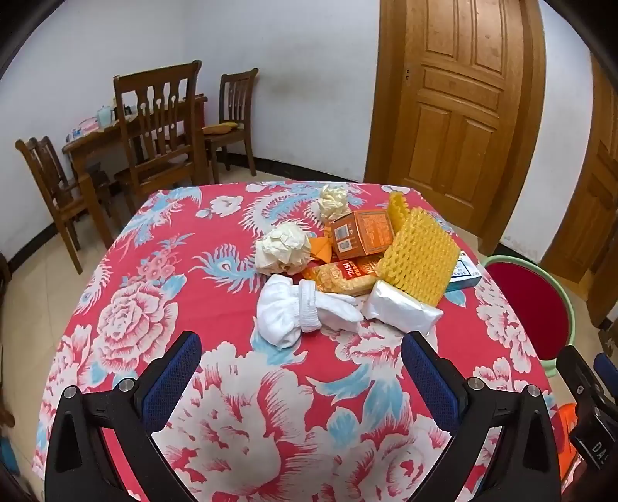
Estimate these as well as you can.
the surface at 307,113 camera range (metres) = 1.421
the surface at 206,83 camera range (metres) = 1.640
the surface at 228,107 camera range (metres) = 1.587
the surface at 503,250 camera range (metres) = 1.100
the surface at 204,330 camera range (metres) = 0.202
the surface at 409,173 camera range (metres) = 1.458
